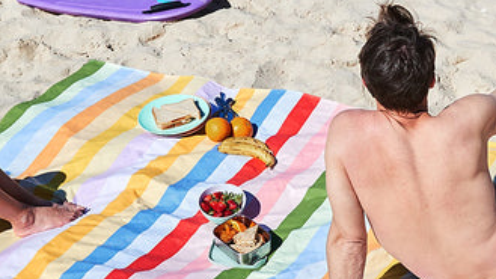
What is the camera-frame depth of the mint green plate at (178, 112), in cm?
491.8
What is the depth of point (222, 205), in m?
4.27
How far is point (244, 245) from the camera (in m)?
4.05
